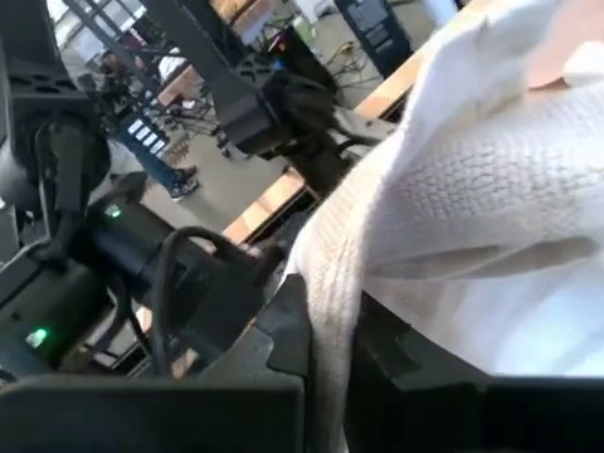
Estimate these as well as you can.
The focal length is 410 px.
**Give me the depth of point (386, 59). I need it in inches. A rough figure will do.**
90 inches from the camera.

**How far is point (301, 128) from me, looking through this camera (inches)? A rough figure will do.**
Around 16 inches.

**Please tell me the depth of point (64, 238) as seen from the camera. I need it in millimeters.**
About 231 millimeters from the camera.

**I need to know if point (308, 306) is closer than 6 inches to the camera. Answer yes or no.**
Yes

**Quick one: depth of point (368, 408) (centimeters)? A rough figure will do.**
Approximately 7 centimeters.

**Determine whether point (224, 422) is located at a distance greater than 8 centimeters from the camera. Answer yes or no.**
No

